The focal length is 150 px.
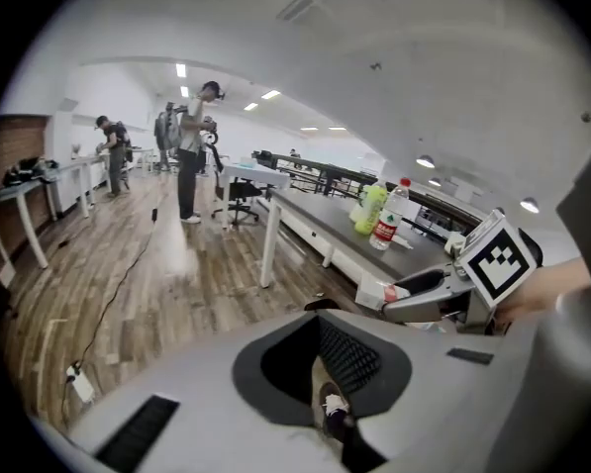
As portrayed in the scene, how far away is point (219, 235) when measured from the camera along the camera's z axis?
1.58 m

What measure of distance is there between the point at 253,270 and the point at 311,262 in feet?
1.96

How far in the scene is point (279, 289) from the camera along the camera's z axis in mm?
1135

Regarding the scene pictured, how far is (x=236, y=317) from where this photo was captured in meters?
0.84

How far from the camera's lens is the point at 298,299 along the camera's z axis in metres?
1.09

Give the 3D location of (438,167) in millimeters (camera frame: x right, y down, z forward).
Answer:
(5053, -2528, 3706)

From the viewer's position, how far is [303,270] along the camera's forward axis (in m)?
1.40

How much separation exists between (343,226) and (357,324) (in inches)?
19.58

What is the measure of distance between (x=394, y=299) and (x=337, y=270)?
1.41 meters

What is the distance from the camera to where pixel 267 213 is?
247.1cm

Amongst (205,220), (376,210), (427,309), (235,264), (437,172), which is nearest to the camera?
(427,309)

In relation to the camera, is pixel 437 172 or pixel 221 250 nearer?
pixel 221 250

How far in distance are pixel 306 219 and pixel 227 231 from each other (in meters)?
1.37

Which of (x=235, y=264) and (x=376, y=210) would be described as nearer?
(x=376, y=210)

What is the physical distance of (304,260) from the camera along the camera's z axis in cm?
155.3

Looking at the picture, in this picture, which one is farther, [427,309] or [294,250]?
[294,250]

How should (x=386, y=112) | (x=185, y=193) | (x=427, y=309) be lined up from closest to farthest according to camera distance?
(x=427, y=309), (x=185, y=193), (x=386, y=112)

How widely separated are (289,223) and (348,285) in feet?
3.83

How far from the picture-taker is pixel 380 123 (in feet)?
8.62

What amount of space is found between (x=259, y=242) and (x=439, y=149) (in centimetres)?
533.6

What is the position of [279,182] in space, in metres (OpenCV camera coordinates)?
(-0.198, -0.655, 1.762)

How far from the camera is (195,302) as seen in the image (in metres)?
0.84

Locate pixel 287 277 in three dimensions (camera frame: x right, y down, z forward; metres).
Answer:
(-0.071, 0.357, 1.276)
